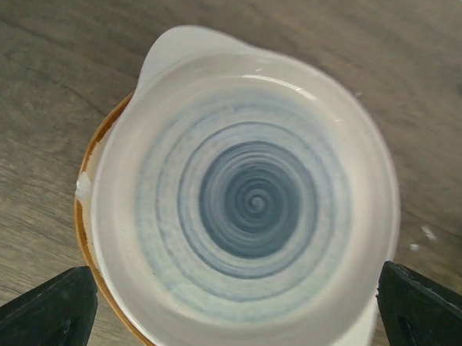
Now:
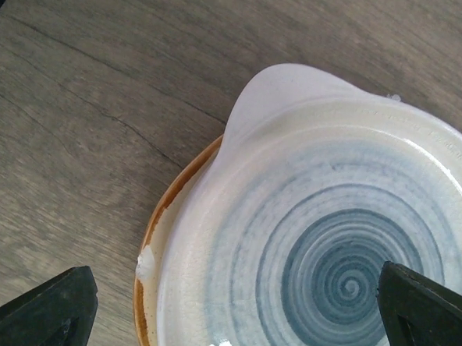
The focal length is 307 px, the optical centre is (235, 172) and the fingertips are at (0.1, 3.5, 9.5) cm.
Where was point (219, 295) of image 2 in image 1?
[147, 211]
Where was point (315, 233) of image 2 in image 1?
[224, 160]
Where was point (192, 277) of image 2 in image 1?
[122, 196]
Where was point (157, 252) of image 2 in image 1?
[92, 177]
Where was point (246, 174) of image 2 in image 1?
[163, 114]
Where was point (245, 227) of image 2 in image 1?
[165, 157]
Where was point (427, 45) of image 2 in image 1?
[316, 22]
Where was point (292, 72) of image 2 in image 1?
[191, 32]
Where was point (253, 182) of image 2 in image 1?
[169, 121]
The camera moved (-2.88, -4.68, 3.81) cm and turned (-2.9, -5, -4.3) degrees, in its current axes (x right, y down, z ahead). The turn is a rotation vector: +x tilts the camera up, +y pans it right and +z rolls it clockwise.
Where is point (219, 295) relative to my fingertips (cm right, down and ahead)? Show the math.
In image 1: (147, 211)
Lens distortion: small
Corrected for the turn = (147, 211) rotated by (2.9, 5, 4.3) degrees = (174, 189)
Shift in y = 189 - 295 = -106 px
Pixels from centre = 189 - 172 = 17 px
Depth = (focal length × move down - pixels from centre × move ahead) / shift = (307 × (-4.68) - 17 × 3.81) / (-106) = (-1436.76 - 64.77) / (-106) = -1501.53 / (-106) = 14.2 cm
Right of the camera = (x - centre x) × depth / focal length = (219 - 235) × 14.2 / 307 = -0.7 cm
Down from the camera = (y - centre y) × depth / focal length = (295 - 172) × 14.2 / 307 = 5.7 cm
Offset = (right, down, depth) - fingertips = (-0.7, 5.7, 14.2) - (0.1, 3.5, 9.5) = (-0.8, 2.2, 4.7) cm
Is that point where the fingertips would close? no
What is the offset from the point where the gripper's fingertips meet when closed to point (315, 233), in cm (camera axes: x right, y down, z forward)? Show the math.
In image 1: (224, 160)
Lens distortion: small
Corrected for the turn = (224, 160) rotated by (2.9, 5, 4.3) degrees = (252, 145)
Shift in y = 145 - 233 = -88 px
Pixels from centre = 145 - 172 = -27 px
Depth = (focal length × move down - pixels from centre × move ahead) / shift = (307 × (-4.68) - (-27) × 3.81) / (-88) = (-1436.76 - (-102.87)) / (-88) = -1333.89 / (-88) = 15.2 cm
Right of the camera = (x - centre x) × depth / focal length = (315 - 235) × 15.2 / 307 = 4.0 cm
Down from the camera = (y - centre y) × depth / focal length = (233 - 172) × 15.2 / 307 = 3.0 cm
Offset = (right, down, depth) - fingertips = (4.0, 3.0, 15.2) - (0.1, 3.5, 9.5) = (3.9, -0.5, 5.7) cm
Is that point where the fingertips would close? no
